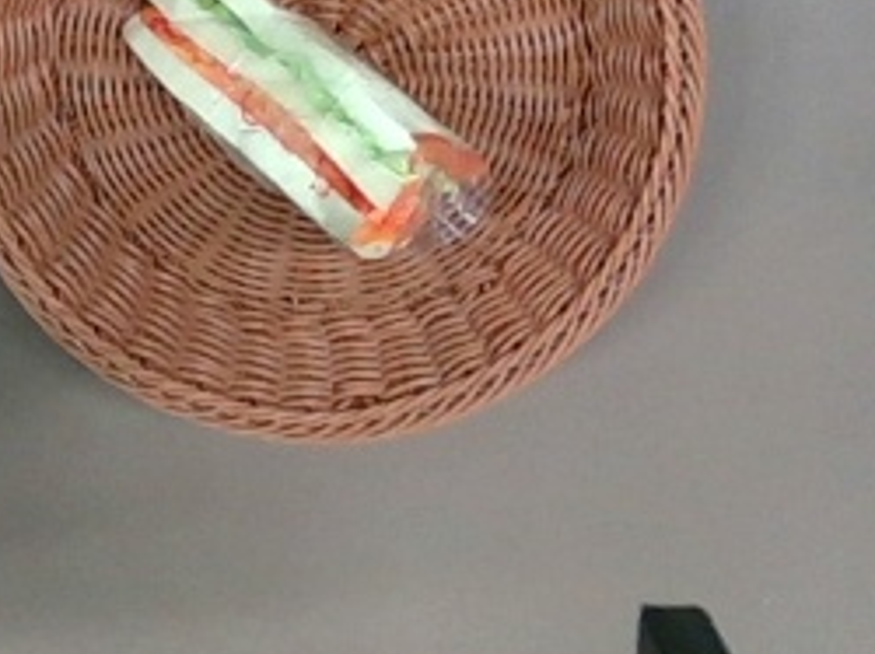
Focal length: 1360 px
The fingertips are 42.2 centimetres off the table.
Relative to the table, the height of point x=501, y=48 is 1.6 centimetres.
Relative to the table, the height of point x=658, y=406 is 0.0 centimetres.
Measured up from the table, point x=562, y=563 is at 0.0 centimetres.
